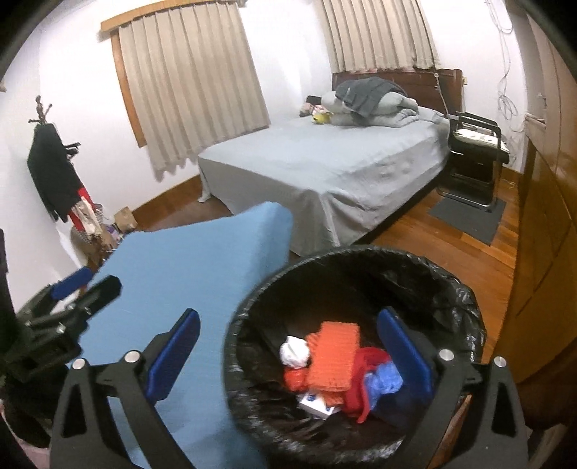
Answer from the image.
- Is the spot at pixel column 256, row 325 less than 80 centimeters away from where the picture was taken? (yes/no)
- Yes
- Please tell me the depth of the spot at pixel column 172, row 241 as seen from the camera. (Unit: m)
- 0.564 meters
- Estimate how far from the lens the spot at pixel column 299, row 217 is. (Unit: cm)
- 90.9 centimeters
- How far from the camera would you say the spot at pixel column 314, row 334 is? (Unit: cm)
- 37.2 centimeters
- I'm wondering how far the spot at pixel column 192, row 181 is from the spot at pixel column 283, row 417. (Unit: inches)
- 106.5 inches
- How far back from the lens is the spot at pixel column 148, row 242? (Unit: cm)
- 60.6 centimeters
